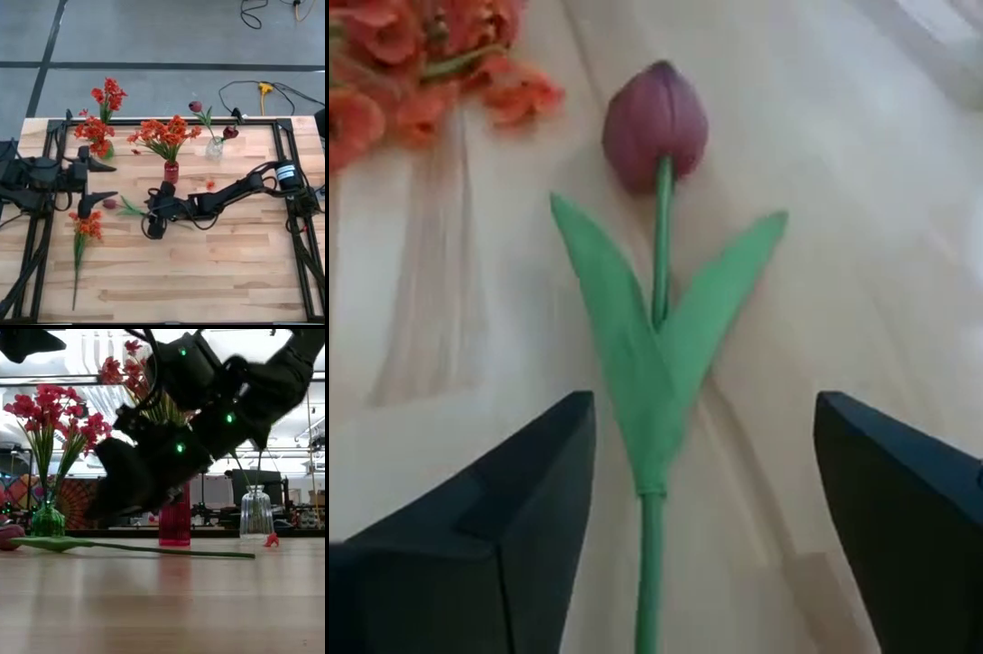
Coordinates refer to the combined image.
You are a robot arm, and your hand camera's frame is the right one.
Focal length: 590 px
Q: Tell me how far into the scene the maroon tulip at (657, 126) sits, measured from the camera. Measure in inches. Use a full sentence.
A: The scene depth at the maroon tulip at (657, 126) is 7.5 in.
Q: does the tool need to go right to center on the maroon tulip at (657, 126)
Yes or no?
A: No
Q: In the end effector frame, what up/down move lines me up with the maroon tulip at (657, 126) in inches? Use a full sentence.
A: According to the wrist camera, the maroon tulip at (657, 126) sits relative to the claw's center line at 1.9 in up.
